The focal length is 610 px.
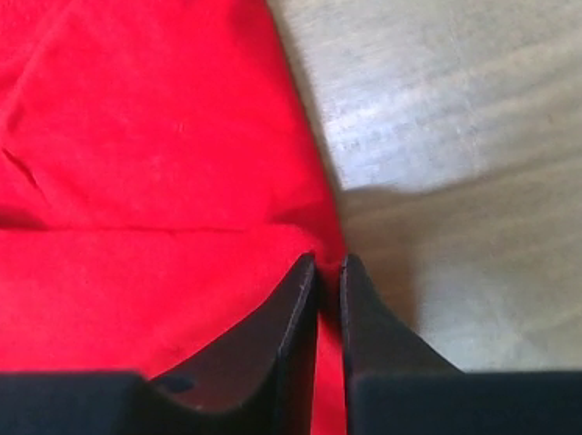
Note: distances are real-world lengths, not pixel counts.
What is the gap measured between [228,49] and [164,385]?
0.112 metres

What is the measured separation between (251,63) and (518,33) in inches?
2.80

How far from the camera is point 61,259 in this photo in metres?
0.216

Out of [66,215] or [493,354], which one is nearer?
[493,354]

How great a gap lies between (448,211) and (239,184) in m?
0.061

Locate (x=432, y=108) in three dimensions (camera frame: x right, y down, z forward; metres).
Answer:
(0.038, -0.029, 0.161)

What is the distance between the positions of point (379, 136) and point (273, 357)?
96 mm

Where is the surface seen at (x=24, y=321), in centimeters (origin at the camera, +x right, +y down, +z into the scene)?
(-9.5, 3.7, 23.1)

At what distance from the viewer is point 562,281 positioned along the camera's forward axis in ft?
0.517

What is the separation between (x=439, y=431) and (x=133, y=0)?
16.1 centimetres

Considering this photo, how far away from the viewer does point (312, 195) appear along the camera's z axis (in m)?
0.175

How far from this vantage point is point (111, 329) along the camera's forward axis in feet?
0.707

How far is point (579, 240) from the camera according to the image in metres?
0.153

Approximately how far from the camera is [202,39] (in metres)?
0.169

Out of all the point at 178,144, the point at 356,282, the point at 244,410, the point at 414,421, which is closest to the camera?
the point at 414,421

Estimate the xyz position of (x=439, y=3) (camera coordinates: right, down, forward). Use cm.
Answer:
(3.8, -5.6, 15.4)

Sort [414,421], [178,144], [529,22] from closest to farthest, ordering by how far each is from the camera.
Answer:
[414,421]
[529,22]
[178,144]

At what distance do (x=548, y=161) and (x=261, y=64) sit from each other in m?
0.081

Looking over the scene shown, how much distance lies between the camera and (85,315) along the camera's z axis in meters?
0.218

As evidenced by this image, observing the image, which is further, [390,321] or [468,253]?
[468,253]

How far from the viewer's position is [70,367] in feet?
0.750

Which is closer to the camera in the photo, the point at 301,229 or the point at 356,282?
the point at 356,282

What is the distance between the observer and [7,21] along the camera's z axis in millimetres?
209
